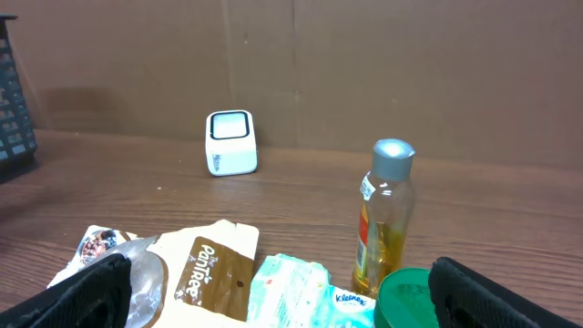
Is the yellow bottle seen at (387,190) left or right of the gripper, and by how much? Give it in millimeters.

79 to the right

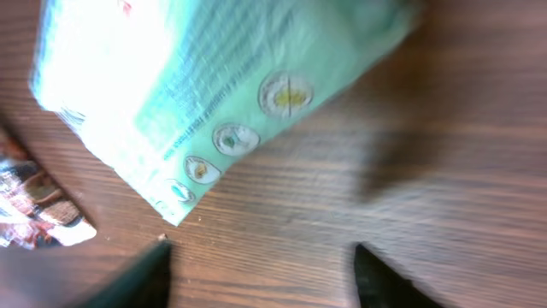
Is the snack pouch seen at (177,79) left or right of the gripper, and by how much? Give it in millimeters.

25 to the left

